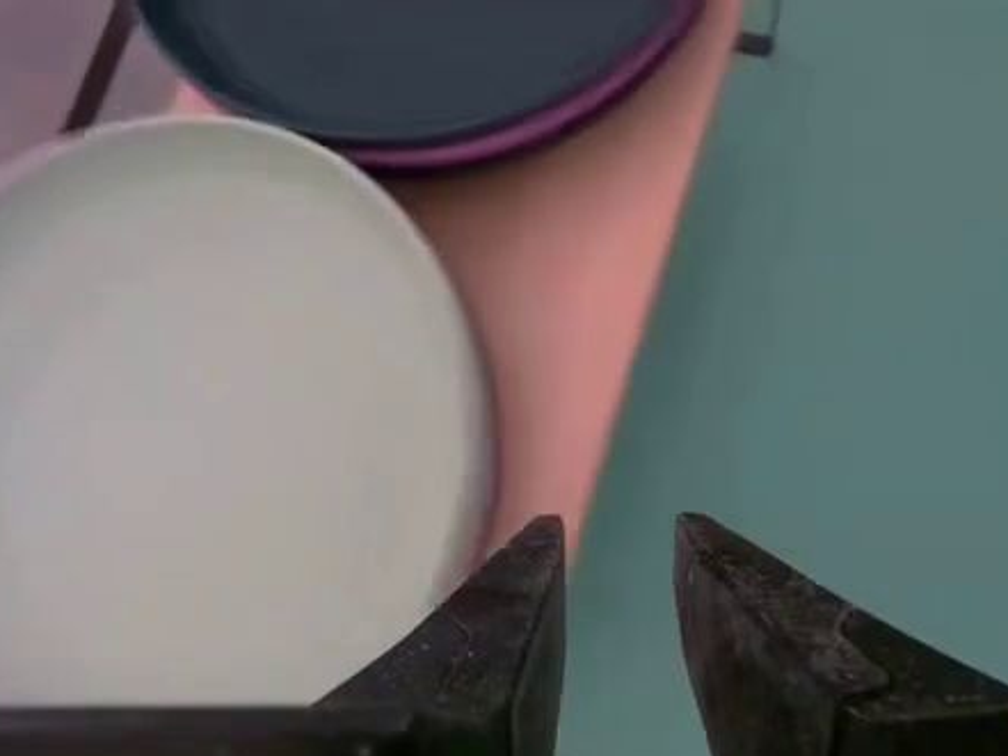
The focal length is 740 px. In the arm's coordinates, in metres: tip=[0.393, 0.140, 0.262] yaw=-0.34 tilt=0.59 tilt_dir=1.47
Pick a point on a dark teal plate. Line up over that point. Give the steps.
Dark teal plate: pixel (401, 55)
Spot straight below the gripper: (675, 574)
Offset right in the image ≈ -0.075 m
Offset up in the image ≈ 0.159 m
Image right, in the arm's axes = (cos(yaw), sin(yaw)) = (cos(-0.34), sin(-0.34)) = (0.943, -0.333)
Image up, in the arm's axes = (-sin(yaw), cos(yaw)) = (0.333, 0.943)
Move = offset right · image right + offset up · image up = -0.075 · (0.943, -0.333) + 0.159 · (0.333, 0.943) = (-0.018, 0.175) m
Target = tip + move = (0.393, 0.140) + (-0.018, 0.175) = (0.375, 0.315) m
Length of the move = √((-0.018)² + 0.175²) = 0.176 m
Lined up already (within 0.02 m)? 0.176 ≥ 0.02, so no
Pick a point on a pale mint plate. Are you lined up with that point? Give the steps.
Pale mint plate: pixel (149, 435)
Spot straight below the gripper: (675, 574)
Offset right in the image ≈ -0.158 m
Offset up in the image ≈ 0.041 m
Image right, in the arm's axes = (cos(yaw), sin(yaw)) = (cos(-0.34), sin(-0.34)) = (0.943, -0.333)
Image up, in the arm's axes = (-sin(yaw), cos(yaw)) = (0.333, 0.943)
Move = offset right · image right + offset up · image up = -0.158 · (0.943, -0.333) + 0.041 · (0.333, 0.943) = (-0.135, 0.091) m
Target = tip + move = (0.393, 0.140) + (-0.135, 0.091) = (0.258, 0.231) m
Length of the move = √((-0.135)² + 0.091²) = 0.163 m
Lined up (within 0.02 m)? 0.163 ≥ 0.02, so no
